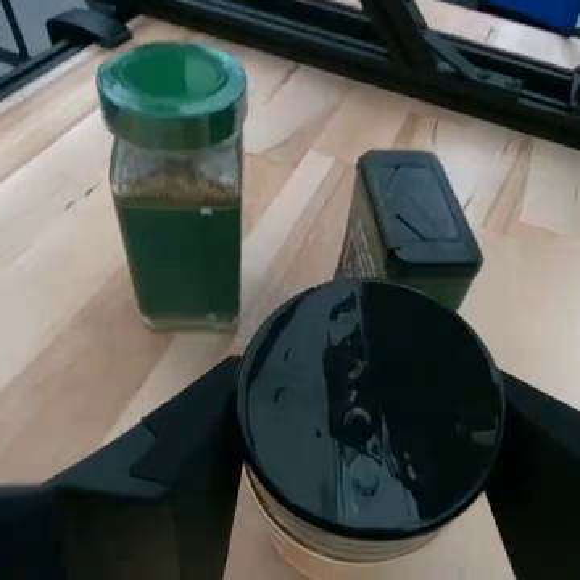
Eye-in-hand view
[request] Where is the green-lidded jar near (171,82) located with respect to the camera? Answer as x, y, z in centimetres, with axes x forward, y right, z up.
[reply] (16.4, -4.4, 6.7)
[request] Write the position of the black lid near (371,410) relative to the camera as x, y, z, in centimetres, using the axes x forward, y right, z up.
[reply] (8.4, 1.0, -1.9)
